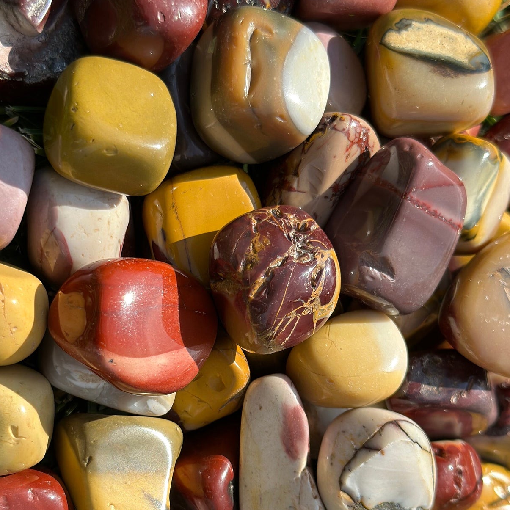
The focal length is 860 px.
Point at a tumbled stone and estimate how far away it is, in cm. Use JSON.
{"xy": [279, 476], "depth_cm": 17.3}
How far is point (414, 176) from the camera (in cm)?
16.5
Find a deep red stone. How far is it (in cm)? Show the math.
Pixel: (134, 323)
Edges: (53, 302), (213, 343)
Size in pixels = √((213 − 53)² + (343 − 302)²) = 165 px
True size ≈ 3.0 cm
Distance from the camera = focal length × true size / size in pixels = 860 × 3.0 / 165 = 15.6 cm
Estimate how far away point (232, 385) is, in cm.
17.3
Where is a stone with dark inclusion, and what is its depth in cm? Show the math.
Pixel: (398, 227)
Edges: (376, 309), (419, 144)
Size in pixels = √((419 − 376)² + (309 − 144)²) = 171 px
True size ≈ 3.3 cm
Distance from the camera = focal length × true size / size in pixels = 860 × 3.3 / 171 = 16.6 cm
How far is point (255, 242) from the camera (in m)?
0.16
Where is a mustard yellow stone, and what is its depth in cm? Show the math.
Pixel: (111, 126)
Edges: (65, 70), (158, 185)
Size in pixels = √((158 − 65)² + (185 − 70)²) = 148 px
True size ≈ 2.7 cm
Distance from the camera = focal length × true size / size in pixels = 860 × 2.7 / 148 = 15.7 cm
